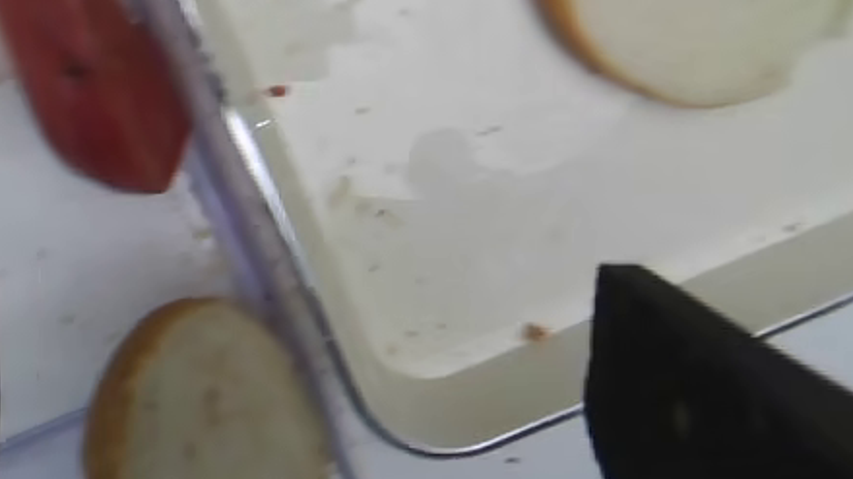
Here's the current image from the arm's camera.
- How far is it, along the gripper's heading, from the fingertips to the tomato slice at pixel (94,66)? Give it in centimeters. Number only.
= 7.6
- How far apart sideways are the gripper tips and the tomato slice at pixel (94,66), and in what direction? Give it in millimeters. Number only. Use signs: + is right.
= -38
